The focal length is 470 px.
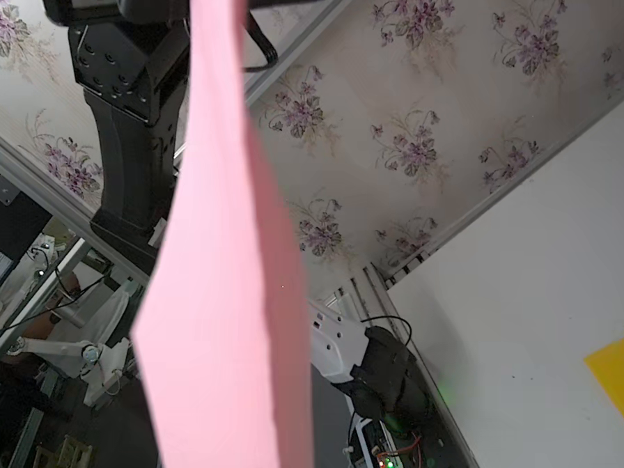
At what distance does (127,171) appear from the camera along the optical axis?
0.39m

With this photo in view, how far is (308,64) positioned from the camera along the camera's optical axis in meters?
0.73

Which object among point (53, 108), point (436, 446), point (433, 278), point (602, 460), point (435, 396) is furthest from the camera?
point (433, 278)

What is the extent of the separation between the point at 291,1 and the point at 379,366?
0.45 metres

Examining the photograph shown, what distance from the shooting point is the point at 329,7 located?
684 millimetres

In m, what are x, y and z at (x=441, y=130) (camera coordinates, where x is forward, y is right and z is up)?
(0.818, 0.211, 0.160)

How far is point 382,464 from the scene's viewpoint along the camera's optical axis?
1.929ft

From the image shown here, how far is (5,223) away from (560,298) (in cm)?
88.4

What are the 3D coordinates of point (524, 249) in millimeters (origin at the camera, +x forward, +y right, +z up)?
(694, 292, -21)

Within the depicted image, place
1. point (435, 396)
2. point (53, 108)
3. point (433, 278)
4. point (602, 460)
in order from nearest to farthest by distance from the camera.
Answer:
1. point (602, 460)
2. point (435, 396)
3. point (53, 108)
4. point (433, 278)

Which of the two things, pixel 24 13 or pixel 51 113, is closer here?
pixel 24 13

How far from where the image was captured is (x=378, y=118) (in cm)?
78.8

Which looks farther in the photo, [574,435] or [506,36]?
[506,36]

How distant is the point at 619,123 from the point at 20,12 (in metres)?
0.85

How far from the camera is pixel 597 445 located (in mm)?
489

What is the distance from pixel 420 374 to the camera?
2.162 ft

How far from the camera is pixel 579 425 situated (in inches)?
20.11

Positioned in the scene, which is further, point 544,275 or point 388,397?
point 544,275

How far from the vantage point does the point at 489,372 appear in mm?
609

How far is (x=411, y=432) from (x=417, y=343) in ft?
0.46

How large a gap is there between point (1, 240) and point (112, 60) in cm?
67.3

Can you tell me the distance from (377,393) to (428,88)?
1.530ft

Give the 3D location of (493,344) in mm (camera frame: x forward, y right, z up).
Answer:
(629, 228, -133)
